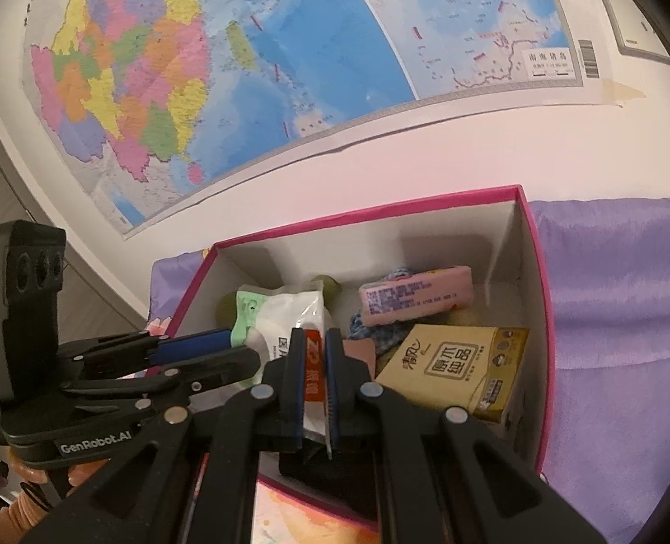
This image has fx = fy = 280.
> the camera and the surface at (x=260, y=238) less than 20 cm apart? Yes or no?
no
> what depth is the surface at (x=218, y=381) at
roughly 12.3 cm
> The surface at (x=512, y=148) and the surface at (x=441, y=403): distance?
roughly 18.1 cm
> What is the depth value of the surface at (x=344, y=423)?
roughly 7.0 cm
